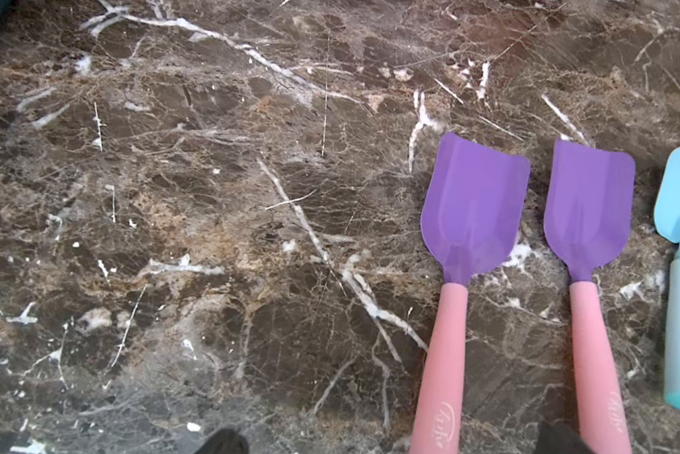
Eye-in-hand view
To set a sponge in the same half of the image as the purple shovel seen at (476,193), should the robot put it in the right or left half?
right
Of the two upright gridlines in a rule-of-thirds overlay, which one, left or right, is more distant from the purple shovel?
left
